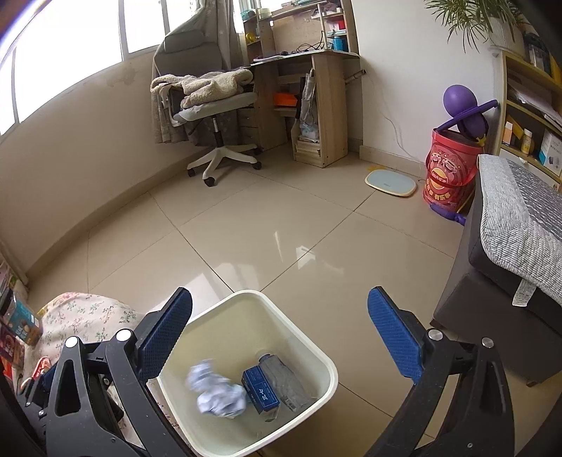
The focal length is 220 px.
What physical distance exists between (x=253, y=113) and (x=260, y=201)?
84.5 cm

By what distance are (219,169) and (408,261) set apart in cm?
131.4

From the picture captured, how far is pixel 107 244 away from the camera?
979 millimetres

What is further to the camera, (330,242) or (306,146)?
(306,146)

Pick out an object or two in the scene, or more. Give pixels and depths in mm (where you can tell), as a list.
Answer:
- scale (390, 183): 1029 mm
- office chair (211, 105): 979 mm
- wooden desk (330, 105): 1083 mm
- dark ottoman (509, 281)
- crumpled pale blue paper wad (218, 392): 226 mm
- white trash bin (246, 299): 339 mm

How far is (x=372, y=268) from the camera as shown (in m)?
0.66

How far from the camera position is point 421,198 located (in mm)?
914

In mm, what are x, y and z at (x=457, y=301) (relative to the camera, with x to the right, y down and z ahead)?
(396, 160, 346)

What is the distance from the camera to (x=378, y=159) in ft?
4.01

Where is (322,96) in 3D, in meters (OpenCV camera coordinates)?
(0.228, -0.727, 1.012)

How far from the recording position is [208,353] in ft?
1.08

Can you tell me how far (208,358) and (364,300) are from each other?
0.45m

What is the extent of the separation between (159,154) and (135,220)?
0.59m

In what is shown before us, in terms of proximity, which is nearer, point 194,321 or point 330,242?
point 194,321

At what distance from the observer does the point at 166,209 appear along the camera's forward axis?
1.15 meters

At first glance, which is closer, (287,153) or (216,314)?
(216,314)

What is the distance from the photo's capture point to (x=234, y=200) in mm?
1101

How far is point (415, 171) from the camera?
1.06 metres
